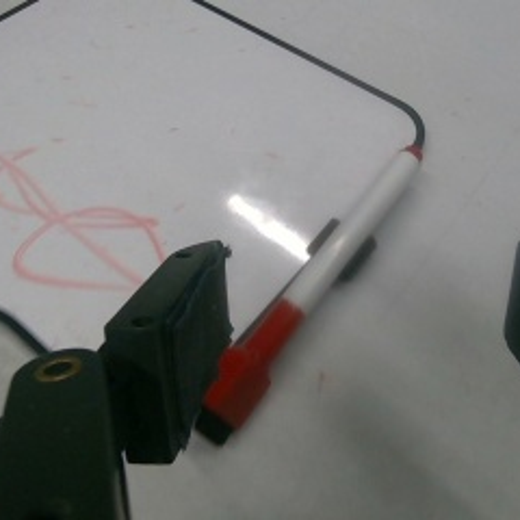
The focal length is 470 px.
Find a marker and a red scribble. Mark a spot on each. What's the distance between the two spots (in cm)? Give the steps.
Marker: at (237, 391), depth ≈ 13.3 cm
Red scribble: at (81, 222), depth ≈ 17.0 cm
Difference across the image ≈ 8.1 cm
Depth difference = 17.0 - 13.3 = 3.7 cm
Total distance = √(difference across the image² + depth difference²) = √(8.1² + 3.7²) = 8.9 cm
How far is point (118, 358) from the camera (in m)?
0.068
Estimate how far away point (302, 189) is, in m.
0.179
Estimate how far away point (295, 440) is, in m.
0.138
